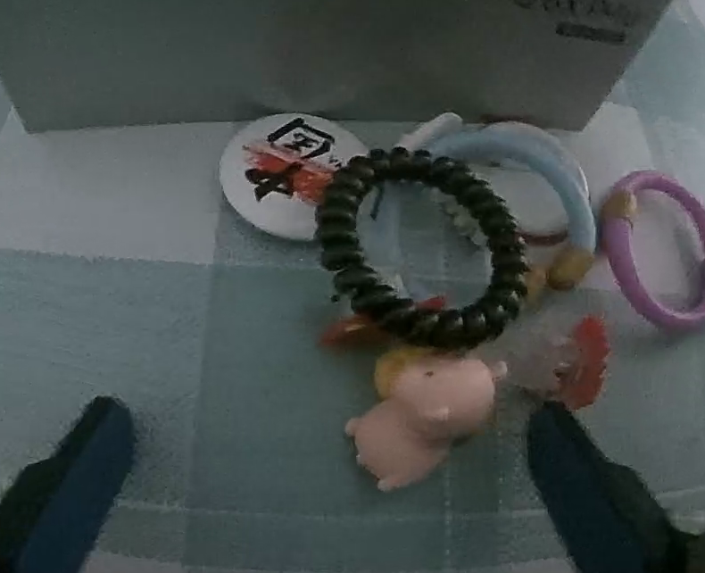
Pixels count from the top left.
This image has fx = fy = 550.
**Checking: how far is the open grey box near (x=311, y=33) from my camera right now, in inches? Digits only.**
4.8

**nearer the camera? the pink pig charm near (x=422, y=403) or the point at (x=641, y=393)**
pink pig charm near (x=422, y=403)

**Along the viewing direction, how far away is the teal checked cloth near (x=43, y=283), in inches? Digits only.**
4.8

**Camera distance of the round white badge near (x=284, y=176), in inches? Digits only.**
5.4

**Looking at this photo, what's the depth of the point at (x=513, y=369), in inches? Digits only.**
5.2

**For this image, determine the depth of the point at (x=203, y=234). I need it in inches. Digits only.**
5.3

